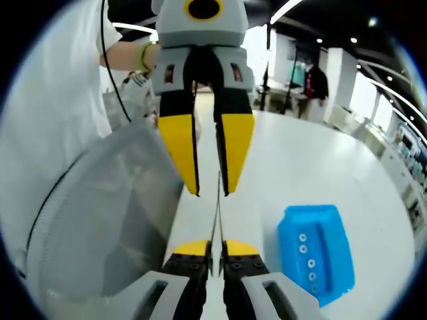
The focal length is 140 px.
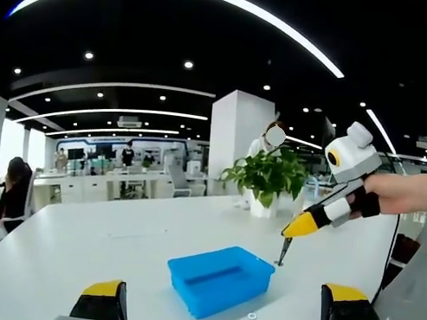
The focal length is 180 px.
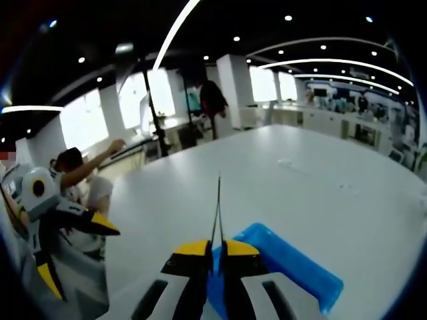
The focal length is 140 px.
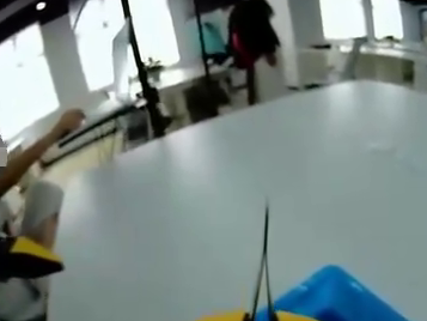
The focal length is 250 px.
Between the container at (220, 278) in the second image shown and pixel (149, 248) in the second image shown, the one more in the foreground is the container at (220, 278) in the second image shown.
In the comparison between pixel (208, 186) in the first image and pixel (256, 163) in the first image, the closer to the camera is pixel (208, 186) in the first image.
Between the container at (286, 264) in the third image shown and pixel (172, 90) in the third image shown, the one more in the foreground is the container at (286, 264) in the third image shown.
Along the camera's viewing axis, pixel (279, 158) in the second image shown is 791 mm out.
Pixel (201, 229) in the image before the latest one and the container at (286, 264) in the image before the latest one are 178 mm apart.
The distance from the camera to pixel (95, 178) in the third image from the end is 2306 mm.
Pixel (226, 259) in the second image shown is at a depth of 351 mm.
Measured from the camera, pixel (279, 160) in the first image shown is 370 mm away.
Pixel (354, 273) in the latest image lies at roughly 200 mm from the camera.
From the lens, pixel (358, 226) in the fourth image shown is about 251 mm away.
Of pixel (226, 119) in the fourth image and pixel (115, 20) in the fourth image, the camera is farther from pixel (115, 20) in the fourth image.
